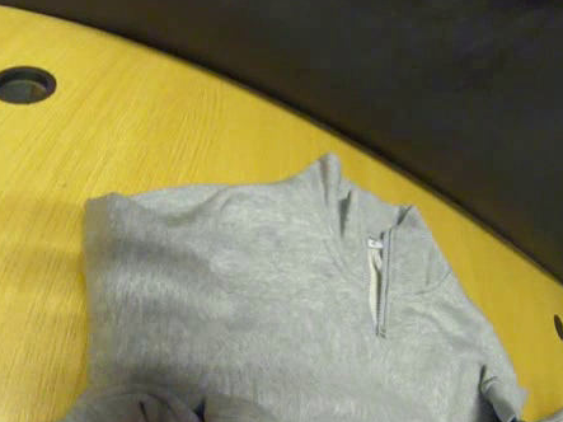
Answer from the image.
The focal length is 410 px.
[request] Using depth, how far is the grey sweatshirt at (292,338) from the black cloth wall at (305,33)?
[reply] Roughly 29.3 cm.
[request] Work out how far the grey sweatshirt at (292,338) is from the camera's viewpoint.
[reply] Roughly 23.5 cm.
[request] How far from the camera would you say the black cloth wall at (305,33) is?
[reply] Roughly 34.1 cm.
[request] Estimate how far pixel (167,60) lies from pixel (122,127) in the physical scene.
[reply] Roughly 12.8 cm.
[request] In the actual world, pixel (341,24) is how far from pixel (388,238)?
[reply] Roughly 22.2 cm.
